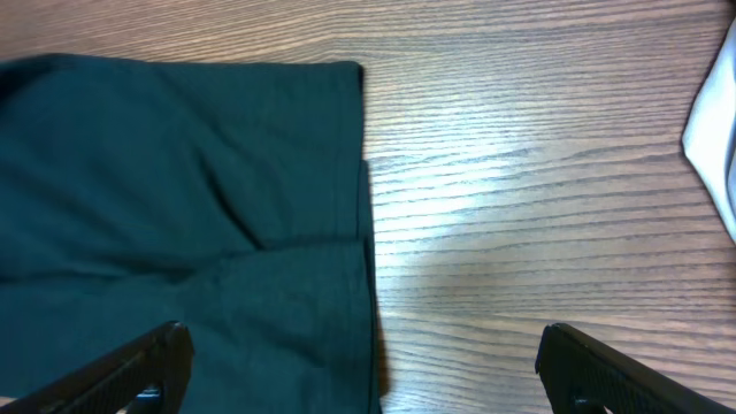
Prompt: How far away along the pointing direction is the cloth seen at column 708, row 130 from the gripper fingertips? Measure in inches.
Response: around 6.4 in

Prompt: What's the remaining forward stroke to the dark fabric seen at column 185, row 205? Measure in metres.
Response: around 0.229 m

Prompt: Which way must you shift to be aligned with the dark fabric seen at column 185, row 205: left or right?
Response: left

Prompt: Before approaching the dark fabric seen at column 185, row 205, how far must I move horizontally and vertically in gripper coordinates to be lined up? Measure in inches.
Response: 6.3 in left / 2.6 in down

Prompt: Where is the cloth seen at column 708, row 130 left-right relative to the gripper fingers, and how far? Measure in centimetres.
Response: 21.8 cm right

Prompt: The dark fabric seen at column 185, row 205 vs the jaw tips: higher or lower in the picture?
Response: higher

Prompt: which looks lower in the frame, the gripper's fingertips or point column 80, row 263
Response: the gripper's fingertips

